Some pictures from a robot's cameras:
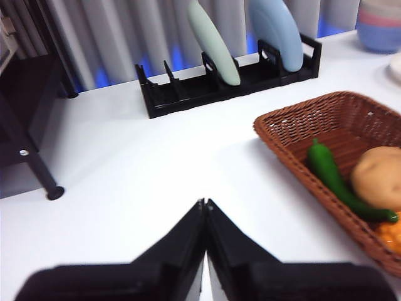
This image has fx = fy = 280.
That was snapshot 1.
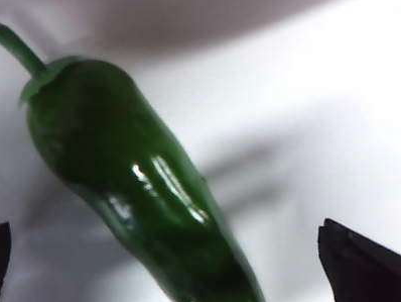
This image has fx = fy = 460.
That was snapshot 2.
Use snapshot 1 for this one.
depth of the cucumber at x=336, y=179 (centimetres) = 35.8
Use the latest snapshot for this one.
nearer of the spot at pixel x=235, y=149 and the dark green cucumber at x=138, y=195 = dark green cucumber at x=138, y=195
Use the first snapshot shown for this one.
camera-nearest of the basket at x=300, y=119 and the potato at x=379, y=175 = potato
